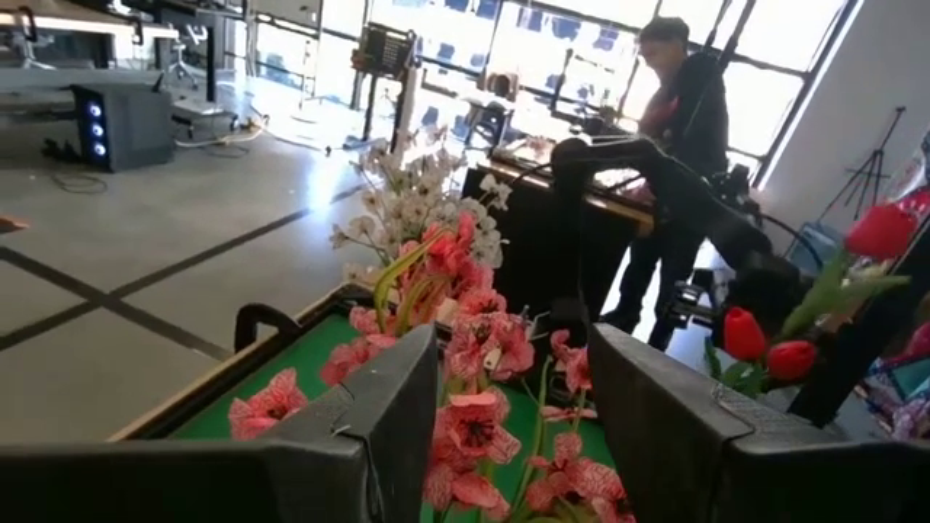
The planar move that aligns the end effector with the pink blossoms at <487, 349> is 0.3 cm left and 5.2 cm down.
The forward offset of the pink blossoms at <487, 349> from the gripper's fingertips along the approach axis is 9.0 cm.
